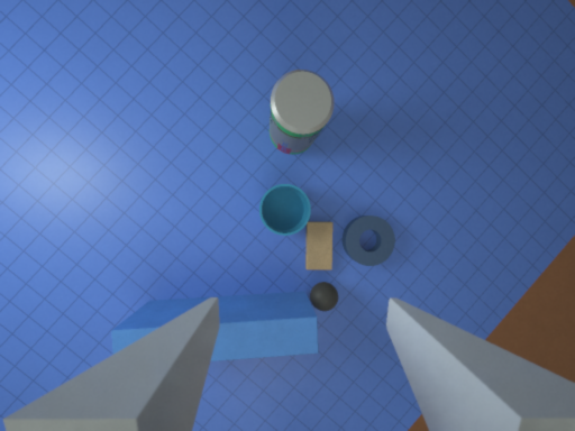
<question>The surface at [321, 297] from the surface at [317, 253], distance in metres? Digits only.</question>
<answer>0.062</answer>
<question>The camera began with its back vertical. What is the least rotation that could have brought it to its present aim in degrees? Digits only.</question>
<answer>85</answer>
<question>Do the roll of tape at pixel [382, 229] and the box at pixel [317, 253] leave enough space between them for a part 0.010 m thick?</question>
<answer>Yep</answer>
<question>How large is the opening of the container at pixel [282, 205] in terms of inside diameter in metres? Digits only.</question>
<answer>0.061</answer>
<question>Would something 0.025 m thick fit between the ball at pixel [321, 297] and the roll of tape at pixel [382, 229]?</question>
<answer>Yep</answer>
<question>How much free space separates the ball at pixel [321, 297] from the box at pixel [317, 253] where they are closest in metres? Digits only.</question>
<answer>0.017</answer>
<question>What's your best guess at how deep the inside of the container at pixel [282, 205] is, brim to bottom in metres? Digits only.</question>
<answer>0.039</answer>
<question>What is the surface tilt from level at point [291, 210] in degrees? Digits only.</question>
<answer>0</answer>
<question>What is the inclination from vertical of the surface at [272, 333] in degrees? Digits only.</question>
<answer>90</answer>
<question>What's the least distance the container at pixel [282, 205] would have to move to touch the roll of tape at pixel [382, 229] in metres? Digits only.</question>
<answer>0.061</answer>
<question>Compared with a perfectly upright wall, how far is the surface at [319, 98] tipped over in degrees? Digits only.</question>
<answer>90</answer>
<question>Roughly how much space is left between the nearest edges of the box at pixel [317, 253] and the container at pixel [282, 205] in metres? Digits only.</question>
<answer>0.005</answer>
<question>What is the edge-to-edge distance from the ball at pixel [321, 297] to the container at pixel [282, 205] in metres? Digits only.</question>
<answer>0.081</answer>
